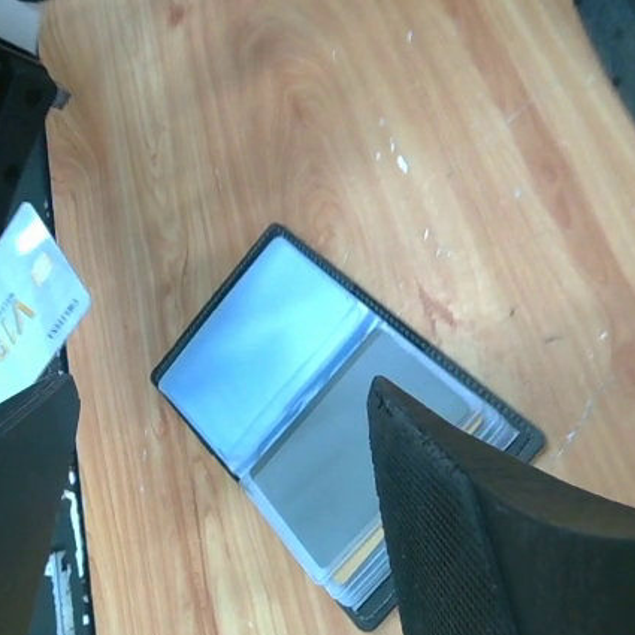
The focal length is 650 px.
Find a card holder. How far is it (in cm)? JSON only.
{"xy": [275, 362], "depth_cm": 29.3}
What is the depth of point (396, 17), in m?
0.324
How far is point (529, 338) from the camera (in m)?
0.252
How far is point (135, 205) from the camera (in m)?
0.378
